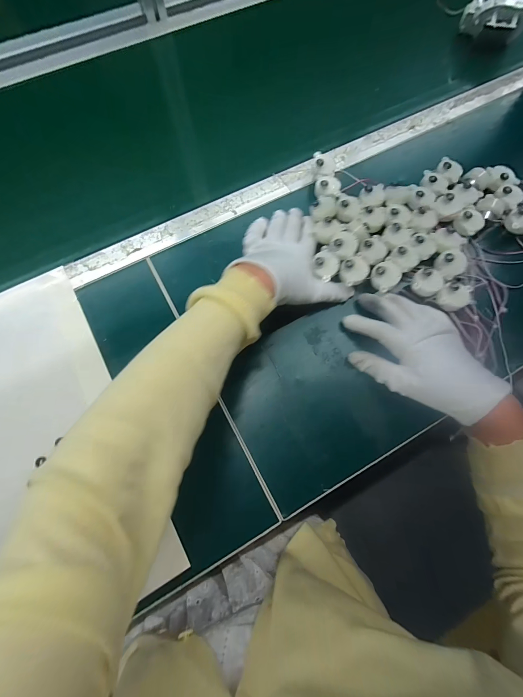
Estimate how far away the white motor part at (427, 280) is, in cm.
32.4
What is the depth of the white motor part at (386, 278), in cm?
32.8
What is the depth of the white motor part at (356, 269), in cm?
33.1
